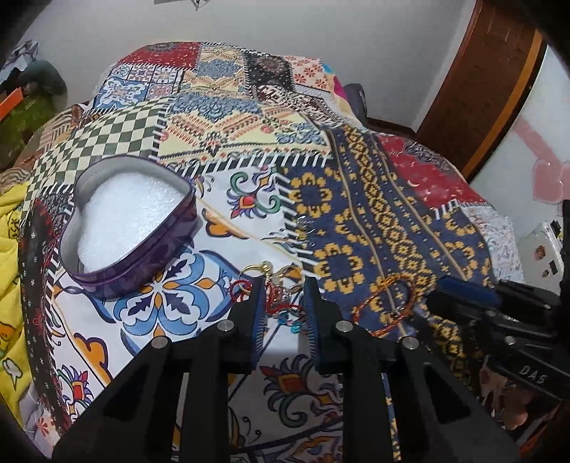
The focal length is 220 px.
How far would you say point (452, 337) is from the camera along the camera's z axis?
12.5cm

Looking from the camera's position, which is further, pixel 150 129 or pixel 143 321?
pixel 150 129

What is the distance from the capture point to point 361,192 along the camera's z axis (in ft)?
0.690

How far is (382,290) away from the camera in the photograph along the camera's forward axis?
156 millimetres

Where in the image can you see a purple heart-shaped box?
(131, 228)

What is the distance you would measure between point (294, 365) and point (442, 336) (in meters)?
0.125

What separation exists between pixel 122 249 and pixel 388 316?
0.611 ft

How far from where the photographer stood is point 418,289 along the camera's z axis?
6.14 inches

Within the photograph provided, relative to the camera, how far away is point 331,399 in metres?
0.098

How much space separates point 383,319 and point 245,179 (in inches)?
6.17

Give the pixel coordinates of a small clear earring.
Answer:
(302,222)

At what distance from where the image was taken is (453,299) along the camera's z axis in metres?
0.102

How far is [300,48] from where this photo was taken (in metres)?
1.045

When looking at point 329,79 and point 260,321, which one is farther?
point 329,79

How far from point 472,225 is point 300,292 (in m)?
0.185

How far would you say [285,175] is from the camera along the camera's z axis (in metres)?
0.186

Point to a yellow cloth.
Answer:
(10, 249)

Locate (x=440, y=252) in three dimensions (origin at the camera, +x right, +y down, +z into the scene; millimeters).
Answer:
(141, 21, 163)

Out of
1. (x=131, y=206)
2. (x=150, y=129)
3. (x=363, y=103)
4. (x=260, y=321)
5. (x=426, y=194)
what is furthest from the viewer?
(x=363, y=103)

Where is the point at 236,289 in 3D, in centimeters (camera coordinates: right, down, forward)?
(-3.1, 3.7, 12.9)
